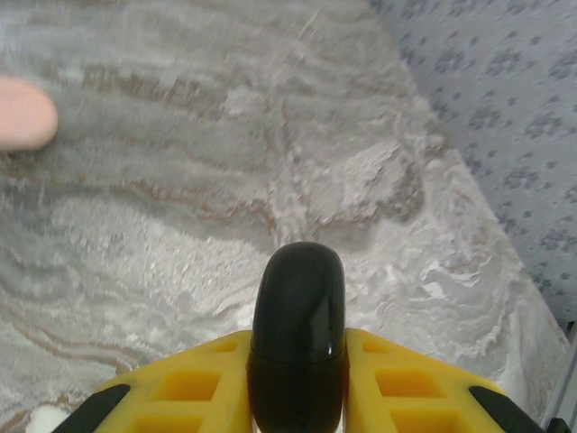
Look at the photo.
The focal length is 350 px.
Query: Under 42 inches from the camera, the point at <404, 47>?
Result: Yes.
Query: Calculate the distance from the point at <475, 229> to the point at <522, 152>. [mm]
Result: My estimate is 170 millimetres.
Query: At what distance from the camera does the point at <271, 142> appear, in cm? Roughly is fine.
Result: 35 centimetres.
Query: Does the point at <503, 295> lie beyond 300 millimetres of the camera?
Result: Yes.
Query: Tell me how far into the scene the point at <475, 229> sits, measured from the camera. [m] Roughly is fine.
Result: That's 0.49 metres.
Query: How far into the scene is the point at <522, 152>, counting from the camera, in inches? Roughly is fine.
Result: It's about 22 inches away.
